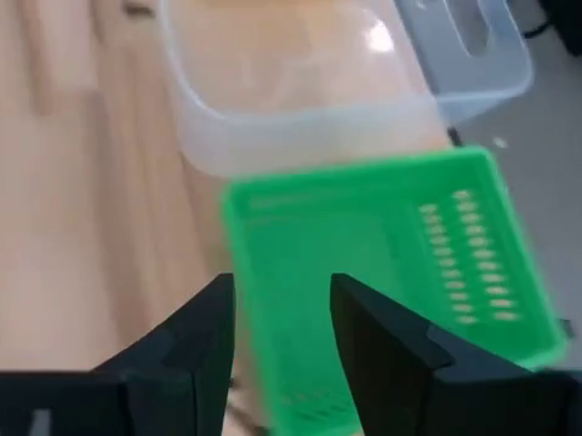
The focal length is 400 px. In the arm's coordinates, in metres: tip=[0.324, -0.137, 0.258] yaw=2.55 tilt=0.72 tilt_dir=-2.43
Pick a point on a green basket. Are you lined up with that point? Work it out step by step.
Green basket: pixel (387, 273)
Spot straight below the gripper: (242, 310)
Offset right in the picture ≈ 0.101 m
Offset up in the picture ≈ 0.031 m
Picture right, in the arm's axes = (cos(yaw), sin(yaw)) = (cos(2.55), sin(2.55)) = (-0.830, 0.558)
Picture up, in the arm's axes = (-sin(yaw), cos(yaw)) = (-0.558, -0.830)
Move = offset right · picture right + offset up · picture up = 0.101 · (-0.830, 0.558) + 0.031 · (-0.558, -0.830) = (-0.101, 0.031) m
Goal = tip + move = (0.324, -0.137) + (-0.101, 0.031) = (0.223, -0.106) m
Length of the move = √((-0.101)² + 0.031²) = 0.106 m
Lined up (within 0.02 m)? 0.106 ≥ 0.02, so no
